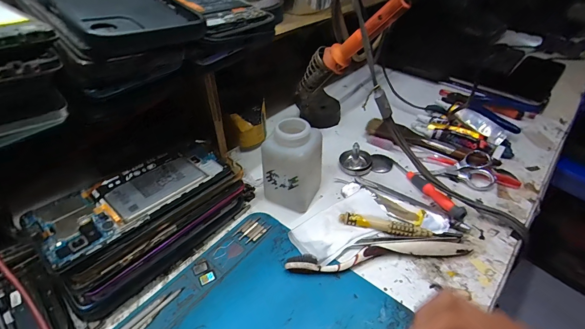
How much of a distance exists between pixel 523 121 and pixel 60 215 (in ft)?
1.95

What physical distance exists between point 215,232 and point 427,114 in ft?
1.20

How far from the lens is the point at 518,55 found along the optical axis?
0.64 meters

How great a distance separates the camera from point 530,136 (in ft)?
1.48

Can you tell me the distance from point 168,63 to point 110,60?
41 mm

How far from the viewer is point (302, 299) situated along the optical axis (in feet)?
0.88

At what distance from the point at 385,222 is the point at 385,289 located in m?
0.07

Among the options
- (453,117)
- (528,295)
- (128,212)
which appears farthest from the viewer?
(528,295)

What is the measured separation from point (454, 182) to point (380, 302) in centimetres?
19.2

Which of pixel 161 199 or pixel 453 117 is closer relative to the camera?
pixel 161 199

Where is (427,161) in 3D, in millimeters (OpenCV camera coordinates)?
(177, -4, 403)

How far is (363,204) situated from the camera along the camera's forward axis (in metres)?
0.33

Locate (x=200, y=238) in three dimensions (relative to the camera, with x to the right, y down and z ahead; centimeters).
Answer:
(-9.2, 7.4, 30.9)

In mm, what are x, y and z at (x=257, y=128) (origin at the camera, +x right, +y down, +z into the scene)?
(-46, -48, 407)

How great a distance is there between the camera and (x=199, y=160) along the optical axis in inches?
11.81

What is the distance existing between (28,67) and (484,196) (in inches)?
16.77

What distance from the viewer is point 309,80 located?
41.3cm

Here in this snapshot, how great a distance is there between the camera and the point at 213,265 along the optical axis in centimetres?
29.3

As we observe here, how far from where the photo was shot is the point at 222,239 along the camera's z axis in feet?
1.04

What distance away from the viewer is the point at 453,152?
1.328 ft

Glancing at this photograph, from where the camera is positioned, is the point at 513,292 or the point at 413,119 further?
the point at 513,292

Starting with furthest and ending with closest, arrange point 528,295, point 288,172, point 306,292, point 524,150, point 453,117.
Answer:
1. point 528,295
2. point 453,117
3. point 524,150
4. point 288,172
5. point 306,292

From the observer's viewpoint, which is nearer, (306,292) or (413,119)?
(306,292)
